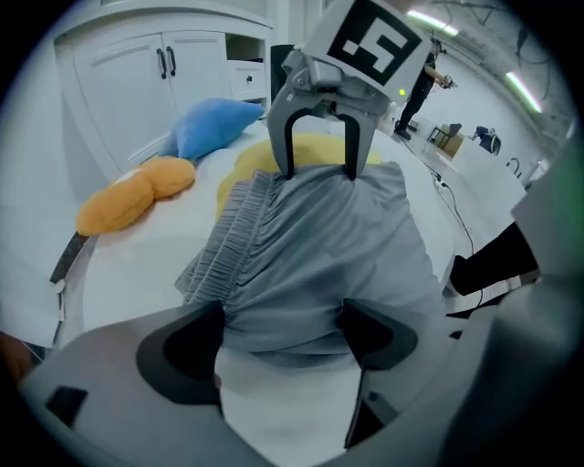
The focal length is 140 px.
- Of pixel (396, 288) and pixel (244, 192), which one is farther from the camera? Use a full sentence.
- Ranking pixel (244, 192) and pixel (396, 288) by depth, the farther comes out as pixel (244, 192).
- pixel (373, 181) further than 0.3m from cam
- No
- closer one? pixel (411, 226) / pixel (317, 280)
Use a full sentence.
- Of pixel (317, 280) and pixel (411, 226), the one nearer the lens is pixel (317, 280).
